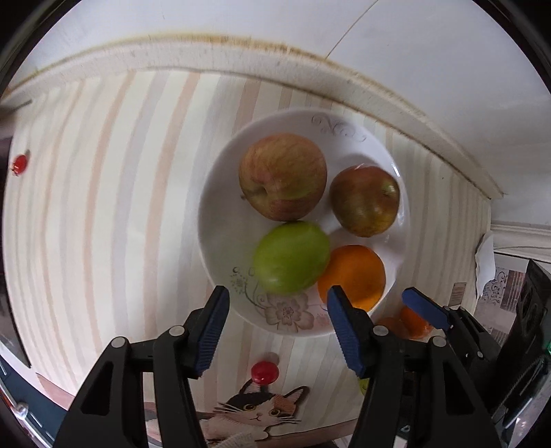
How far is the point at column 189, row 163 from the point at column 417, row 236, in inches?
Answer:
~11.5 in
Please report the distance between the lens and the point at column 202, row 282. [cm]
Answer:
~18.7 cm
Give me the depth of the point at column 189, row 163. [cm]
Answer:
~17.4 cm
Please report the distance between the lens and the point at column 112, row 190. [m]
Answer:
~0.157 m
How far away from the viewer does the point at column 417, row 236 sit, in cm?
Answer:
~24.7 cm
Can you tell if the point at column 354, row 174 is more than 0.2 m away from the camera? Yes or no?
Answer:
no
